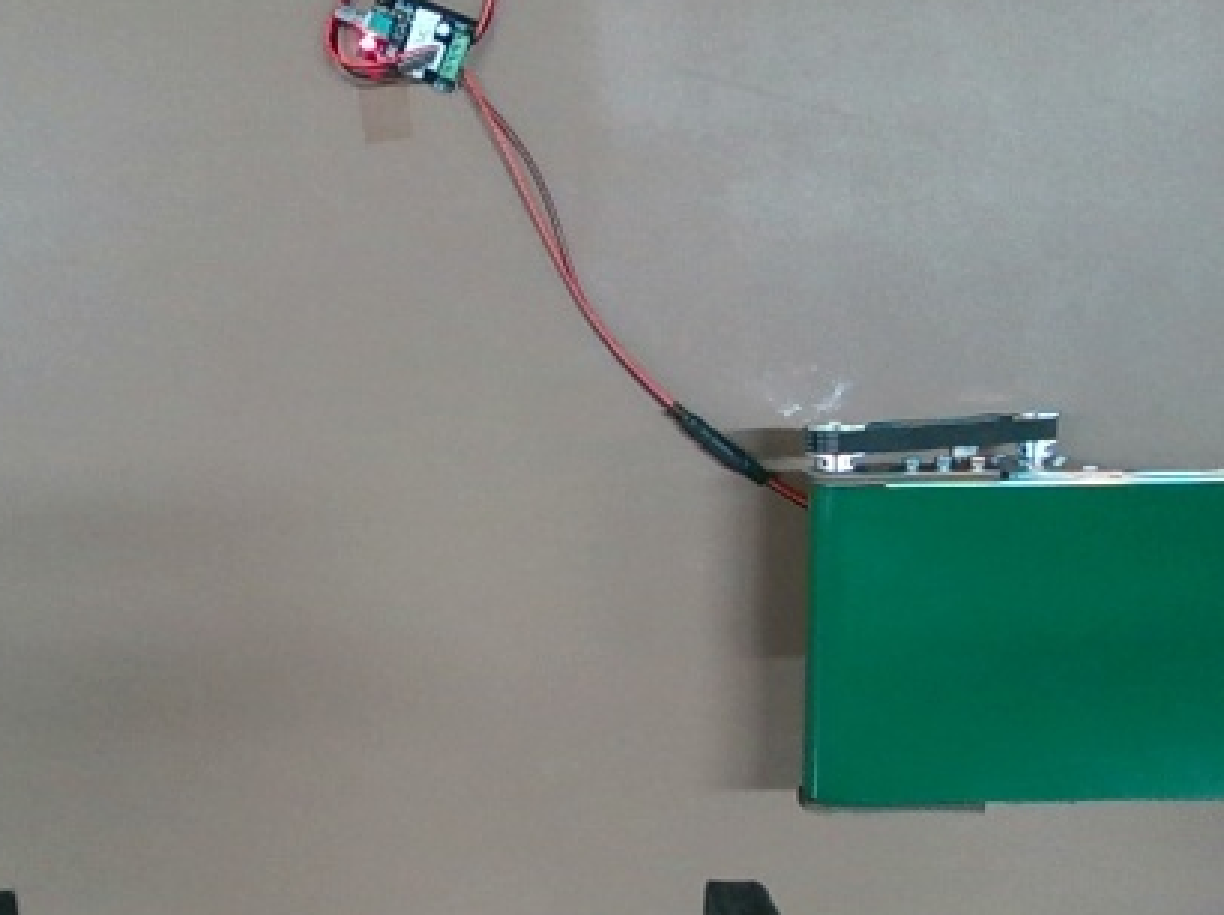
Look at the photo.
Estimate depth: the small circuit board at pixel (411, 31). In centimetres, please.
53.9 centimetres
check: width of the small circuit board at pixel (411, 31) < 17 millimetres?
no
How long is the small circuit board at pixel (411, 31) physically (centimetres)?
5.4 centimetres
